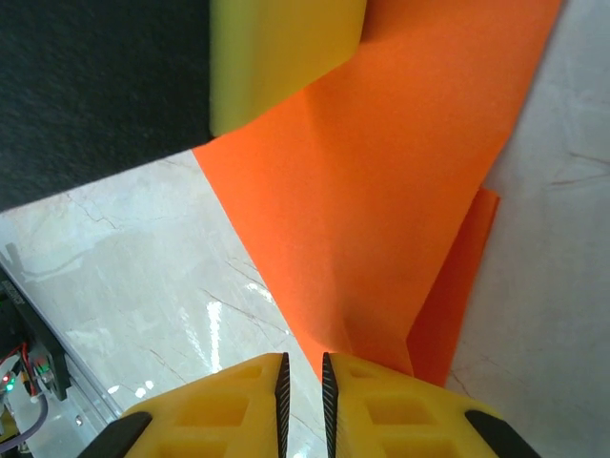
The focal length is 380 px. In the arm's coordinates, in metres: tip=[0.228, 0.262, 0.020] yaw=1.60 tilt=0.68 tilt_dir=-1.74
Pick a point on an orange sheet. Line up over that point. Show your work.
Orange sheet: pixel (346, 190)
Spot straight below the gripper: (333, 347)
Gap right in the picture ~ 0.003 m
Gap up in the picture ~ 0.045 m
Picture right, in the arm's axes = (cos(yaw), sin(yaw)) = (cos(1.60), sin(1.60)) = (-0.029, 1.000)
Picture up, in the arm's axes = (-sin(yaw), cos(yaw)) = (-1.000, -0.029)
Move = gap right * picture right + gap up * picture up = 0.003 * (-0.029, 1.000) + 0.045 * (-1.000, -0.029) = (-0.045, 0.002) m
Goal = tip + move = (0.228, 0.262) + (-0.045, 0.002) = (0.183, 0.264) m
Length of the move = sqrt((-0.045)**2 + 0.002**2) = 0.045 m
Lined up before the move (within 0.02 m)? 0.045 >= 0.02, so no
